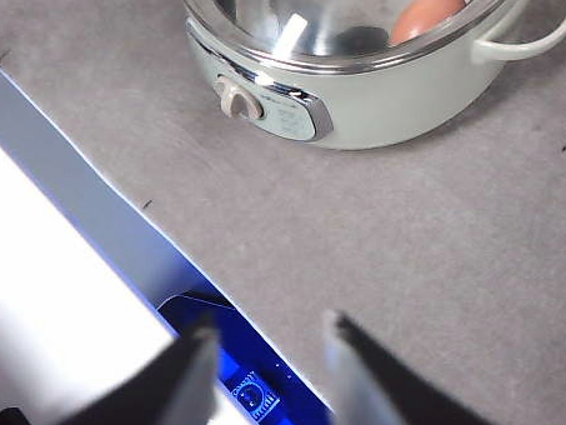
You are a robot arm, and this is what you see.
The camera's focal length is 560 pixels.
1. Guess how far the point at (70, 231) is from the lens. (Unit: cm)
46.1 centimetres
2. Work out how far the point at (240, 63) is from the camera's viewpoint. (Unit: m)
0.337 metres
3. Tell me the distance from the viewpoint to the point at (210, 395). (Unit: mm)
112 millimetres
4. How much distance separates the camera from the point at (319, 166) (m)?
0.451 metres
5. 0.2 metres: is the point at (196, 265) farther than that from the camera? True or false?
True
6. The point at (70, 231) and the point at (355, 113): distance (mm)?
256 millimetres
